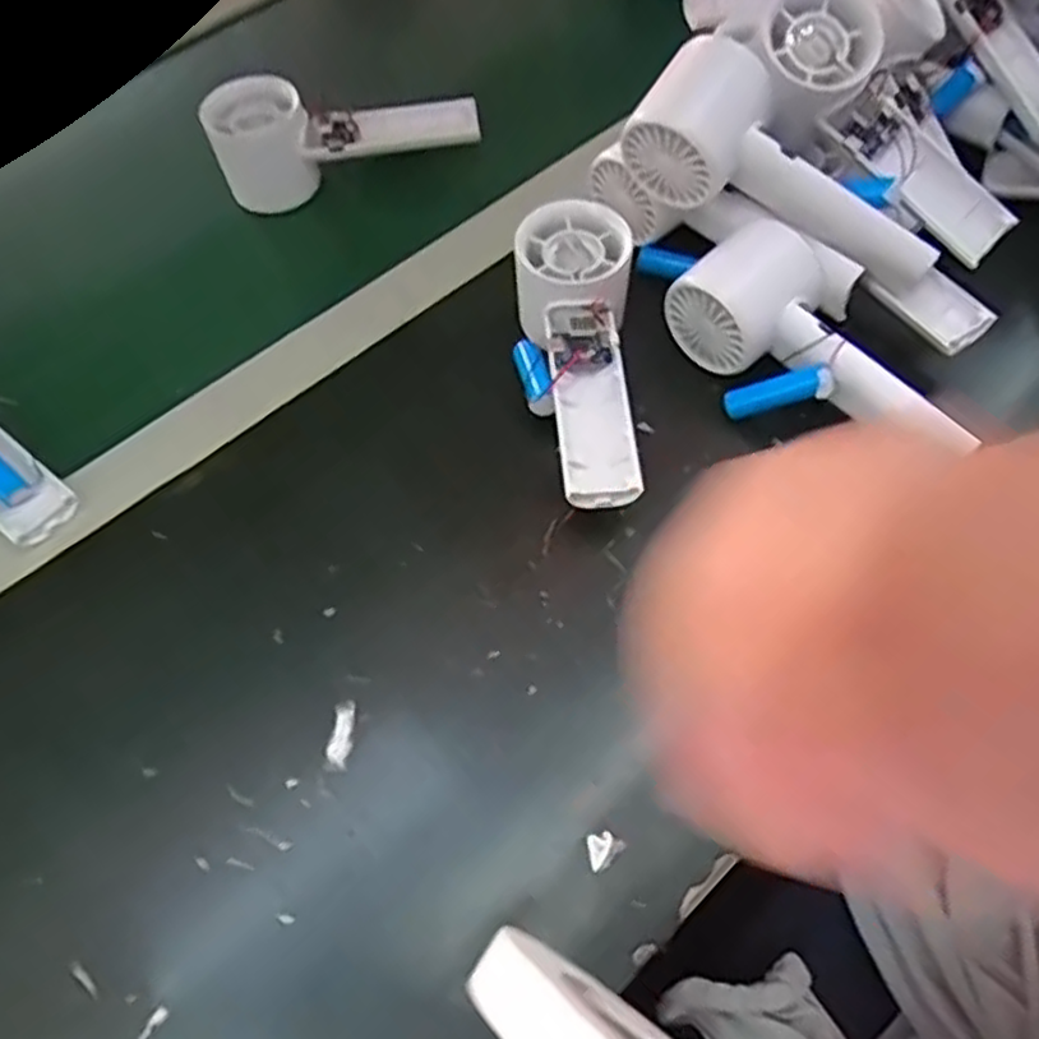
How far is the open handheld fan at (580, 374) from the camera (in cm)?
40.8
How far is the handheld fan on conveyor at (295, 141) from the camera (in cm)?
51.4
